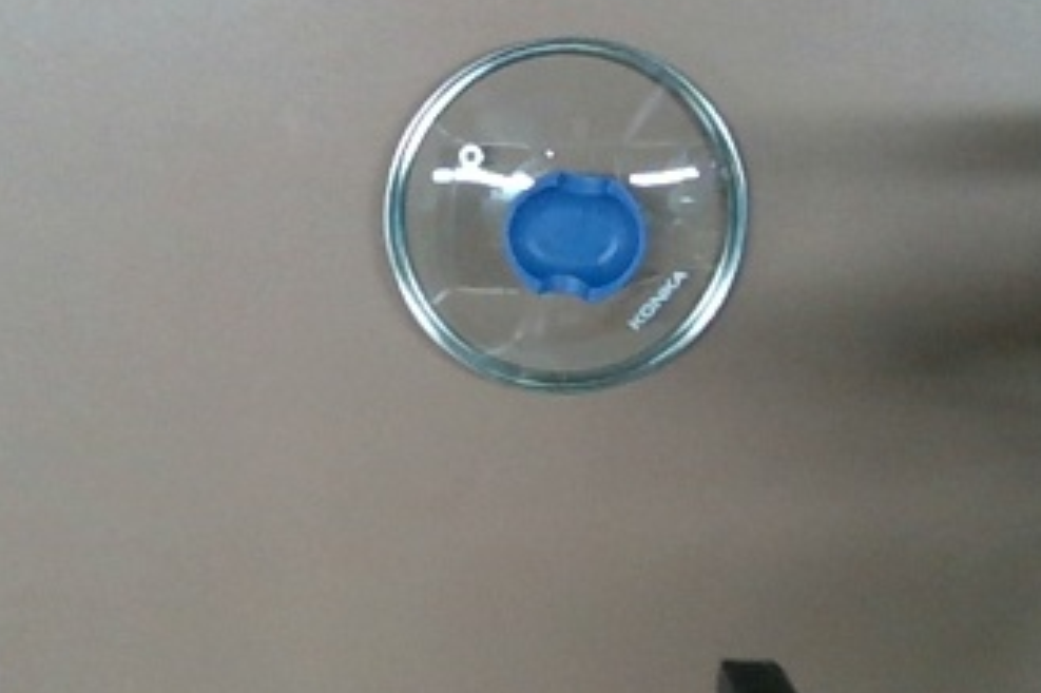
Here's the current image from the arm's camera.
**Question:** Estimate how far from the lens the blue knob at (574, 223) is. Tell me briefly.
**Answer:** The blue knob at (574, 223) is at a depth of 53.6 centimetres.

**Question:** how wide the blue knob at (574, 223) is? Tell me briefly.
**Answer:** From the image, the width of the blue knob at (574, 223) is estimated at 6.1 centimetres.

